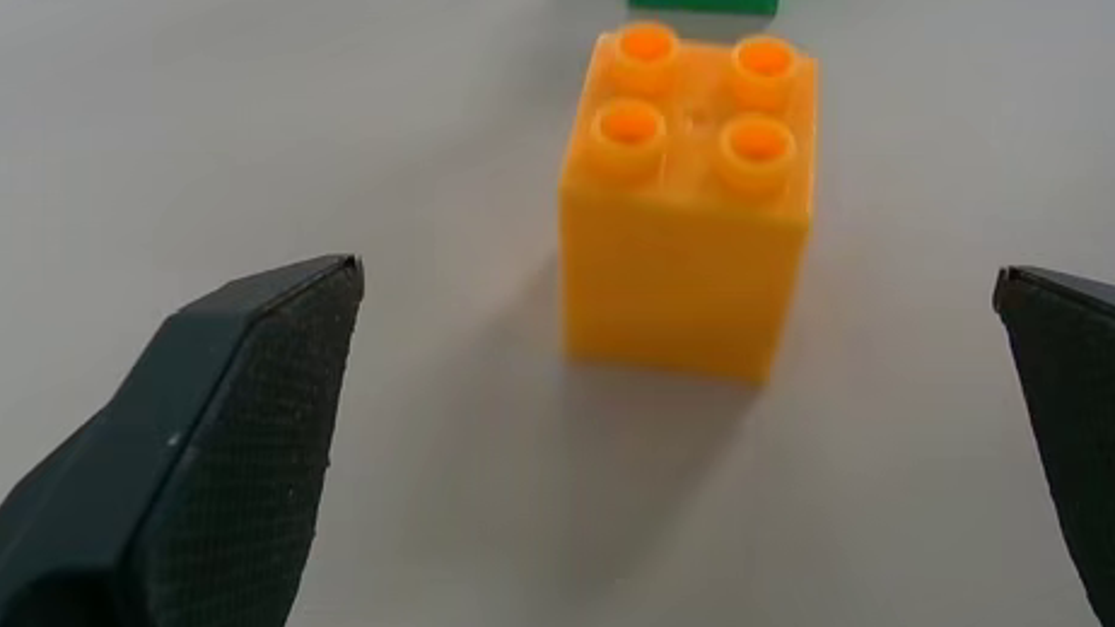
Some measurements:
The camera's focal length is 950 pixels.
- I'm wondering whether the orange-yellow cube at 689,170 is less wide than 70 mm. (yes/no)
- Yes.
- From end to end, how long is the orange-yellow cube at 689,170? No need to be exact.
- 54 mm.
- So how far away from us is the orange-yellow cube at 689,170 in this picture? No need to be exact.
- 139 mm.
